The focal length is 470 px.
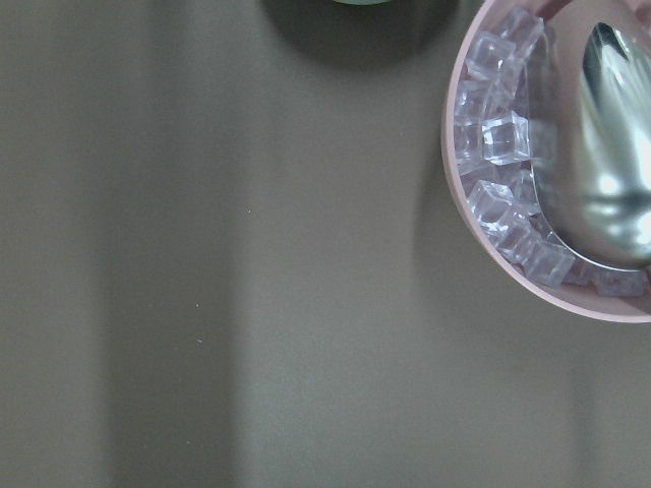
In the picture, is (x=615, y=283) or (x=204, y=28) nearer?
(x=615, y=283)

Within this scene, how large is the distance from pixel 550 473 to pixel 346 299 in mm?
201

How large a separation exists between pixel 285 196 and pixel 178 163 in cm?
7.6

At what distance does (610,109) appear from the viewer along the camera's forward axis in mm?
246

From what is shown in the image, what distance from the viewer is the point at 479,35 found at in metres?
0.25

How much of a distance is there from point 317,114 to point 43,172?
0.19 metres

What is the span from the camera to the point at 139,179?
321mm

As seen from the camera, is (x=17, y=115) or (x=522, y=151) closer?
(x=522, y=151)

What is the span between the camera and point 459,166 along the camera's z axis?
10.54 inches

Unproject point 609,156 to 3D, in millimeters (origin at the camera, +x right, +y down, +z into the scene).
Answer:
(146, -45, 242)

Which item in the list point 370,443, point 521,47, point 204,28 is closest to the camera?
point 521,47

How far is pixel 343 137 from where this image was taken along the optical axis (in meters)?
0.32

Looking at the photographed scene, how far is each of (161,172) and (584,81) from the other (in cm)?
26.4

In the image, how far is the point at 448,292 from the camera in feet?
1.10

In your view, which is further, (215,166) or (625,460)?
(625,460)

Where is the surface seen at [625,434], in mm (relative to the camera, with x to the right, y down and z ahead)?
(221, 142, 346)

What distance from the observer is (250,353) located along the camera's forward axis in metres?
0.33

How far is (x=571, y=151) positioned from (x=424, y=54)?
123mm

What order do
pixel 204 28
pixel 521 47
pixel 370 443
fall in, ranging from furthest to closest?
1. pixel 370 443
2. pixel 204 28
3. pixel 521 47

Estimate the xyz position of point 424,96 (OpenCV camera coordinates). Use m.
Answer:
(0.067, -0.101, 0.323)

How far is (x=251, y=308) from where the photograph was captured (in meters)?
0.33

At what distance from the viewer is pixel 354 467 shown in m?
0.34

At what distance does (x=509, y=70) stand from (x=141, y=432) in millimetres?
339
